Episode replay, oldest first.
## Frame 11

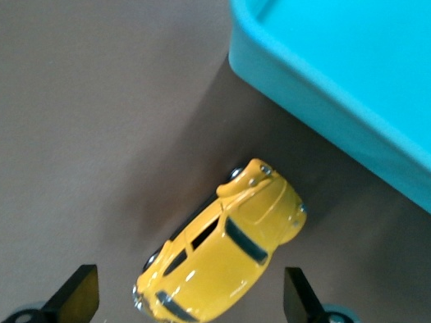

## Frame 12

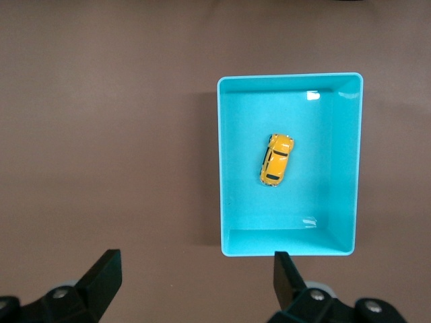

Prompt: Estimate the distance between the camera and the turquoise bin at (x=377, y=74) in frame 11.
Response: 0.184 meters

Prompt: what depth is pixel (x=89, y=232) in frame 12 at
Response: 0.591 meters

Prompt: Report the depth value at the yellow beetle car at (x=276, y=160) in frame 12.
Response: 0.514 meters

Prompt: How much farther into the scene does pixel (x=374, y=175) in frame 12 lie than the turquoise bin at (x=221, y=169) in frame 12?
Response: 0.091 meters

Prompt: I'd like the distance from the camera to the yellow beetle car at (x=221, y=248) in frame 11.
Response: 0.158 meters

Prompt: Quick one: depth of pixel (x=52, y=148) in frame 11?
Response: 0.175 meters

